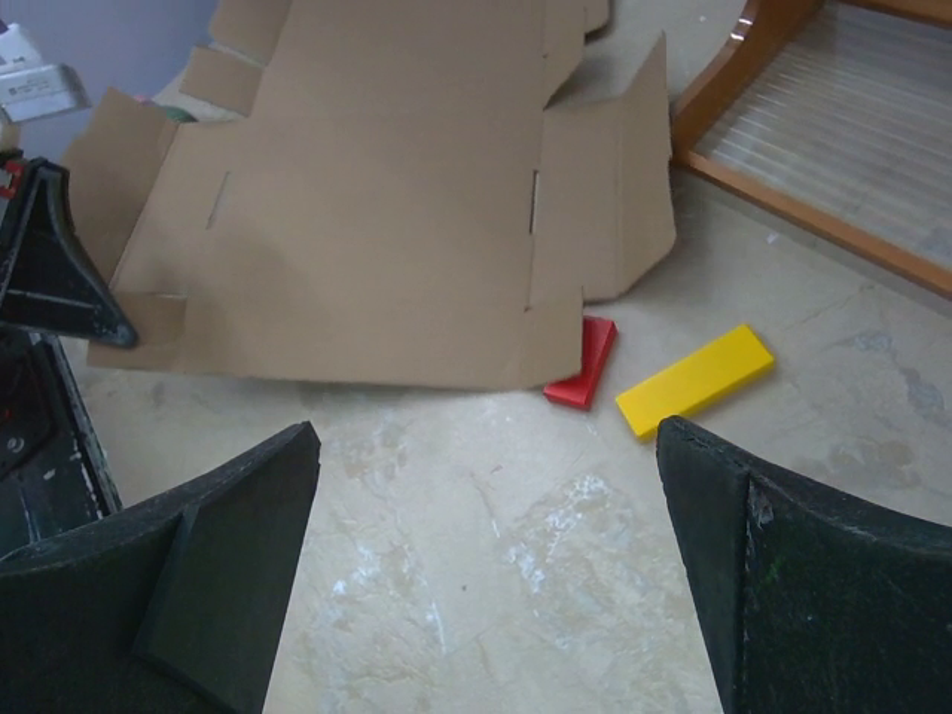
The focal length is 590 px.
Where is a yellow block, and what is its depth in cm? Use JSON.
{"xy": [729, 363], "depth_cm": 32.9}
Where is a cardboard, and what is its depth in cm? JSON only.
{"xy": [402, 222], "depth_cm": 47.6}
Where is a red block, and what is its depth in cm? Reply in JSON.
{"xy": [573, 393], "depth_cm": 35.8}
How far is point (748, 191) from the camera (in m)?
0.352
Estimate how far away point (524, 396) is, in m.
0.382
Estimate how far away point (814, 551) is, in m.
0.077
